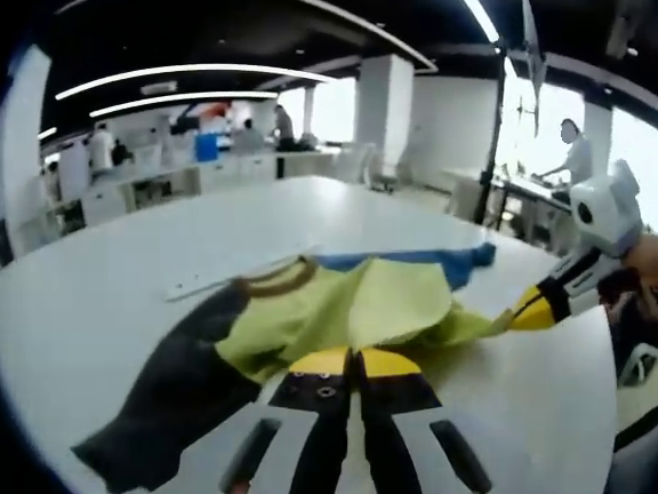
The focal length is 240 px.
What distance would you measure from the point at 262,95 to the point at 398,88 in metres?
3.582

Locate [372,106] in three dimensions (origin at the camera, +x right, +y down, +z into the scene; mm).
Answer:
(743, -2529, 3818)

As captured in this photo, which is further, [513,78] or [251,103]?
[251,103]

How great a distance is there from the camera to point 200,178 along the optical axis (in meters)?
1.830

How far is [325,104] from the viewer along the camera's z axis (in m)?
5.000

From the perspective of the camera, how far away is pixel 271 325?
0.782ft

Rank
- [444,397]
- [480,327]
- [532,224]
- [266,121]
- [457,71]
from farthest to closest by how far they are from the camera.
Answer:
1. [266,121]
2. [457,71]
3. [532,224]
4. [480,327]
5. [444,397]

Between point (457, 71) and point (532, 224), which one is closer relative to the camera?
point (532, 224)

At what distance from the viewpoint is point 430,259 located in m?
0.415

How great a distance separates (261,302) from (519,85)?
4.870 m

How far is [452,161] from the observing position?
4.064 m

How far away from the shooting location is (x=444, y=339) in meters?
0.208

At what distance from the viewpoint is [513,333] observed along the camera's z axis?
236 millimetres

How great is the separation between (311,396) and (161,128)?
656.4cm

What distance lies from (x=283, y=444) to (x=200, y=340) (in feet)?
0.713

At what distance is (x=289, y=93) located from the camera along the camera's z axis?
5367 mm

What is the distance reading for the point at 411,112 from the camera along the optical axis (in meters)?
4.359

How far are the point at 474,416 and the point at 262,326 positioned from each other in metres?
0.228

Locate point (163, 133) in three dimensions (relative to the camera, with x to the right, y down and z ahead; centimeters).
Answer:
(-404.5, -267.6, 436.8)

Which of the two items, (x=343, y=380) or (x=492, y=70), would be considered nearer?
(x=343, y=380)

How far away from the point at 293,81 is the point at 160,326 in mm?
6684

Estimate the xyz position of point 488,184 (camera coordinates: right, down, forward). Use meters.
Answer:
(0.585, -0.233, 0.738)

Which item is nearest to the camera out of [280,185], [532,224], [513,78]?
[280,185]
